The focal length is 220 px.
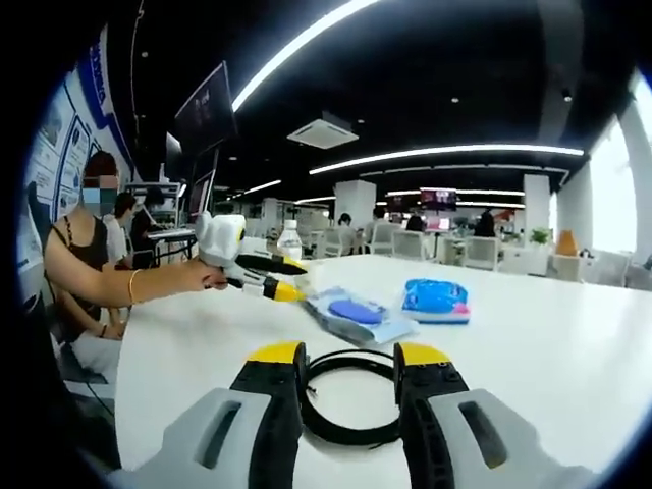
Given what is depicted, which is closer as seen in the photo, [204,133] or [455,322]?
[455,322]

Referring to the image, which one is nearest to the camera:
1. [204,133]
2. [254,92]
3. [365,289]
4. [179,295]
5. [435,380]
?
[435,380]

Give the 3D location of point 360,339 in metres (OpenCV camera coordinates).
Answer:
(0.020, 0.132, 0.292)

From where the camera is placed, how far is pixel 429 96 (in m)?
2.29

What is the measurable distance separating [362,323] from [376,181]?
557.5cm

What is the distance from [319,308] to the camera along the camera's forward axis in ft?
1.25

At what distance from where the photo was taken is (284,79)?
6.937 ft

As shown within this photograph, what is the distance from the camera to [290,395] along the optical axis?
0.202ft

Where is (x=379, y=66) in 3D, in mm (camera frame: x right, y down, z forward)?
(383, -2093, 1840)

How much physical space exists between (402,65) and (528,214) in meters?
4.67

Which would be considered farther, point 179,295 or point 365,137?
point 365,137

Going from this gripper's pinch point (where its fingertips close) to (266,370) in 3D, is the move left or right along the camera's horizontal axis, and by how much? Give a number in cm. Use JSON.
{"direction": "left", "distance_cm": 4.5}

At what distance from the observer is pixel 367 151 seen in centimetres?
460.9

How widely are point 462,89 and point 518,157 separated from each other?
284.2cm

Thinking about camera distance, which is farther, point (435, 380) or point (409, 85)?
point (409, 85)

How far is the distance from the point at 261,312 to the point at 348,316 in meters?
0.17

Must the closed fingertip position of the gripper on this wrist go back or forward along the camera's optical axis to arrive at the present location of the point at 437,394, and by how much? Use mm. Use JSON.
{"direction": "back", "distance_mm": 71}

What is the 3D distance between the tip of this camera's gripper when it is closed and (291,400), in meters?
0.07

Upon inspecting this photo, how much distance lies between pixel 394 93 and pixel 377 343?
10.253 feet

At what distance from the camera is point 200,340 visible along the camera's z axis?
0.798 ft

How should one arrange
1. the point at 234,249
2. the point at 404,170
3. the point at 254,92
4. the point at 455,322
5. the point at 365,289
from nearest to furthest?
the point at 234,249 → the point at 455,322 → the point at 365,289 → the point at 254,92 → the point at 404,170

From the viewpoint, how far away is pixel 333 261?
1.03m

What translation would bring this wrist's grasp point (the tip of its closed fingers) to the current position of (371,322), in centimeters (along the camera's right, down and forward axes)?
(3.0, 6.7, 21.2)

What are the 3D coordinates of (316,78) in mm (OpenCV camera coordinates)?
(-386, -2167, 2148)

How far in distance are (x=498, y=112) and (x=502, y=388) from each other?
11.813ft

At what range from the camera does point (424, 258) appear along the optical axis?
259.0cm

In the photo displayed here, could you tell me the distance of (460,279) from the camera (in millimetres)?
694
